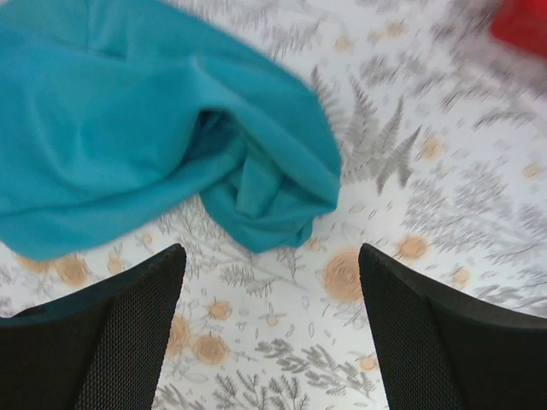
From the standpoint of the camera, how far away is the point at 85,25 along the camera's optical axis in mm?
284

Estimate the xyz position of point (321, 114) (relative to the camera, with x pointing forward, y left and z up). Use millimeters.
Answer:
(239, -34, 67)

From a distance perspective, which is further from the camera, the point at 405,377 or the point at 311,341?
the point at 311,341

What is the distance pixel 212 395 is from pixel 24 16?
37.4 cm

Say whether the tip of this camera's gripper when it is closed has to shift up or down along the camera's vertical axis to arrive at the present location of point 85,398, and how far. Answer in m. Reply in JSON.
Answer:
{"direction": "down", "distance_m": 0.023}

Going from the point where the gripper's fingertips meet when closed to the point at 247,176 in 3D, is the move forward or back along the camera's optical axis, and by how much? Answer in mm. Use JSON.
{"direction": "forward", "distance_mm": 81}

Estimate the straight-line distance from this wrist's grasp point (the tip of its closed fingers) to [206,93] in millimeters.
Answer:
100

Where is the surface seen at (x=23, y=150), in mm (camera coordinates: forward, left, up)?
(280, 211, 49)

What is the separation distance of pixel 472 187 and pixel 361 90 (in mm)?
116

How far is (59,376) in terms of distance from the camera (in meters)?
0.06

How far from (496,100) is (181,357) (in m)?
0.34

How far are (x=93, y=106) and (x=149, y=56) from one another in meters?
0.06

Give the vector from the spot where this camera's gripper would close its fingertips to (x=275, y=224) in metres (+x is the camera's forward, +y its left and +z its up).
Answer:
(0.093, -0.003, 0.008)

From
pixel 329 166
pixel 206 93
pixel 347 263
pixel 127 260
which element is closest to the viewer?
pixel 206 93

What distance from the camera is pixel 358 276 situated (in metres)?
0.28

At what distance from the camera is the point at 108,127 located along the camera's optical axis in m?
0.27

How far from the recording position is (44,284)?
31.5 cm

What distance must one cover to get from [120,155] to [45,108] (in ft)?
0.23

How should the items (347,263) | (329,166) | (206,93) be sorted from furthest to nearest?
1. (347,263)
2. (329,166)
3. (206,93)

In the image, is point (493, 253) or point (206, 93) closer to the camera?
point (206, 93)

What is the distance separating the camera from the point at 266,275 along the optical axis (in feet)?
0.95

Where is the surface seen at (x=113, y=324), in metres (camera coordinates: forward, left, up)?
(0.084, 0.041, -0.029)

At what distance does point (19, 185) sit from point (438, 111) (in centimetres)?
36.0

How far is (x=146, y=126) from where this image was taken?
247 mm

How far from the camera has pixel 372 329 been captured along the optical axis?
13.0 cm

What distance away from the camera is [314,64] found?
26.8 cm

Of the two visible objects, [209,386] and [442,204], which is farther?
[209,386]
